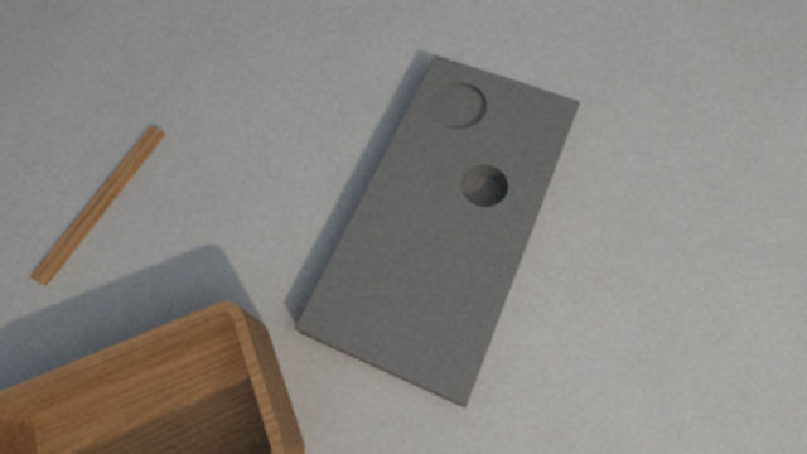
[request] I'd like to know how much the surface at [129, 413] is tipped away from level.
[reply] 0 degrees
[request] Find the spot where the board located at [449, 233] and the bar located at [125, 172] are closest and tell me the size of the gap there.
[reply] 136 millimetres
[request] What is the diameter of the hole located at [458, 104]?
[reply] 33 millimetres
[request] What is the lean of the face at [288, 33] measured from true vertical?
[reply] 90 degrees
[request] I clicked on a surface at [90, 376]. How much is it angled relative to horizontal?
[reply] 90 degrees
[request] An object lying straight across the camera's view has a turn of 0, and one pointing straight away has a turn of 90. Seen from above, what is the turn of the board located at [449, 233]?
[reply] 66 degrees
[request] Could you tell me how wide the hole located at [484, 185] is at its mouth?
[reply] 26 millimetres
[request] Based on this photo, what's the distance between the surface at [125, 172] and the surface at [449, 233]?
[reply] 196 millimetres
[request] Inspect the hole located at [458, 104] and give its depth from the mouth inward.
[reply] 4 millimetres
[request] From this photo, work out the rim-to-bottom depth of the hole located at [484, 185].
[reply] 14 millimetres
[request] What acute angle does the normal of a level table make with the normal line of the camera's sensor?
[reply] 22 degrees
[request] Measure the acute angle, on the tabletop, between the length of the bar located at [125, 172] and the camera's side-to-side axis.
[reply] 63 degrees
